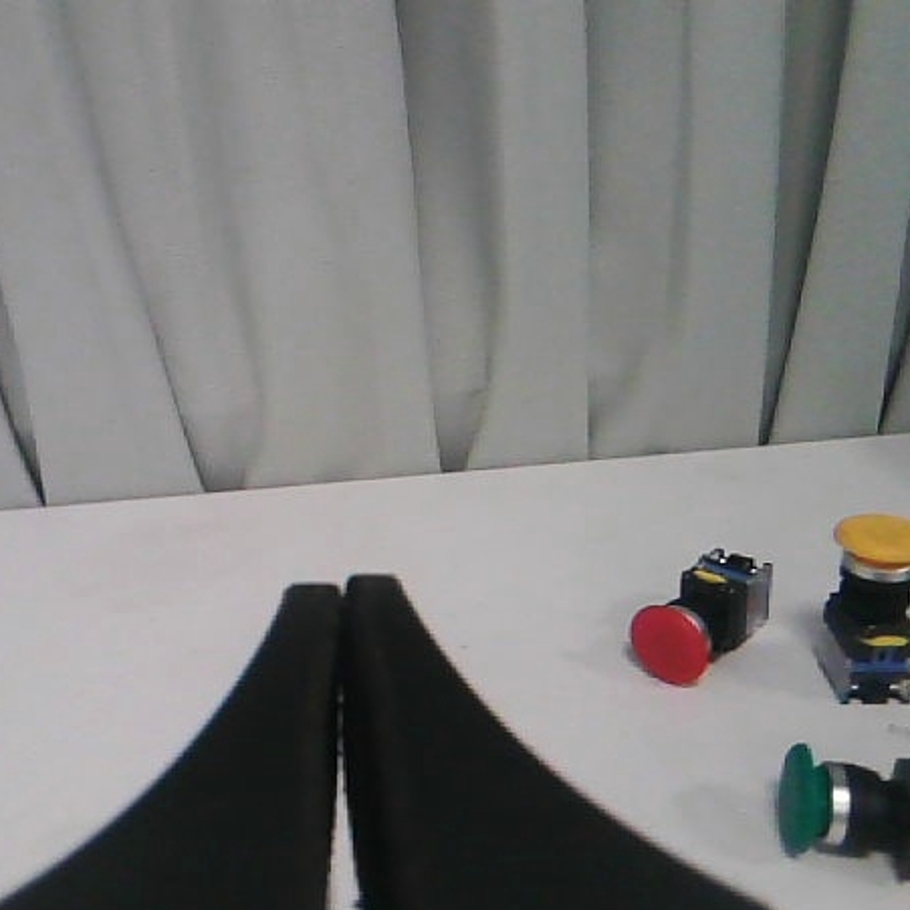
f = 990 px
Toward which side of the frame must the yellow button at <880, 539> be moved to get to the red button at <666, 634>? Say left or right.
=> left
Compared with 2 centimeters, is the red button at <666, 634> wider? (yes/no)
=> yes
